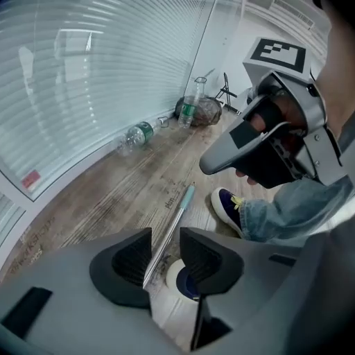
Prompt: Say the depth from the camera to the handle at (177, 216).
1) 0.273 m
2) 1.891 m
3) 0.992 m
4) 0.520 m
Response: 1) 0.273 m

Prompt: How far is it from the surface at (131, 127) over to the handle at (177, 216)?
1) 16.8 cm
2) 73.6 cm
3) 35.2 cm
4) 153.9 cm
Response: 3) 35.2 cm

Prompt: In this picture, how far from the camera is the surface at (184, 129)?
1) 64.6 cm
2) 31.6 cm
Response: 1) 64.6 cm

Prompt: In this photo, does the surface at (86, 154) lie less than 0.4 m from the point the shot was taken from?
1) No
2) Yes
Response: 2) Yes

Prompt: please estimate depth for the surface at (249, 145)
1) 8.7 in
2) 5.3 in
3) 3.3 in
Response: 3) 3.3 in

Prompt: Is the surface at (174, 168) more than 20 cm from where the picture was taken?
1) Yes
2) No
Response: 1) Yes

